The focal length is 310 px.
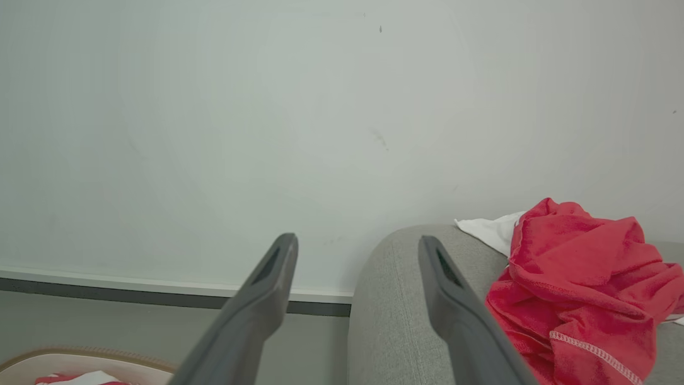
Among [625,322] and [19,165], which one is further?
[19,165]

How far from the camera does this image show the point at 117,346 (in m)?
0.591

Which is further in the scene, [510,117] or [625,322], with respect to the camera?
[510,117]

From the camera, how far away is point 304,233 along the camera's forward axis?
62.2cm

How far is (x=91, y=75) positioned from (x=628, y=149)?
0.948m

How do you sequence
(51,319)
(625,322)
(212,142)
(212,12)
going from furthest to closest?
1. (51,319)
2. (212,142)
3. (212,12)
4. (625,322)

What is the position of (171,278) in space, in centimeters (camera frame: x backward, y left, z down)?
(-67.4, 37.9, 19.0)

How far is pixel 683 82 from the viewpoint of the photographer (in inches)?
19.14

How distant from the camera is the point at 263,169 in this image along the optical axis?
1.876 ft

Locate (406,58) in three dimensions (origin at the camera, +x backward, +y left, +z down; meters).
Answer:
(-0.495, -0.101, -0.210)

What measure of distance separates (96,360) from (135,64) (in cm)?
45.0

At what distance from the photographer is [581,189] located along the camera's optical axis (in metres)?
0.570

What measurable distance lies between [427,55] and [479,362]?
512 millimetres

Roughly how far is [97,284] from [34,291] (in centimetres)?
17.2

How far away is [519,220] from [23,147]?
2.720ft

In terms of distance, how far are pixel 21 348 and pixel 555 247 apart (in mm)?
916

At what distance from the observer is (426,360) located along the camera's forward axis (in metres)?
0.254

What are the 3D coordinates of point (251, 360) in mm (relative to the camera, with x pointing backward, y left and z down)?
(-70, 22, 40)

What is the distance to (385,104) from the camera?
523 millimetres

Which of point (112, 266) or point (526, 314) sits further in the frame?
point (112, 266)

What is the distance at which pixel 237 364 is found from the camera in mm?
64

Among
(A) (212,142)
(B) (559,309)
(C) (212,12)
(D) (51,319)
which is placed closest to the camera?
(B) (559,309)

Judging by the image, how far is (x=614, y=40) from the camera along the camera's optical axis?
469 millimetres
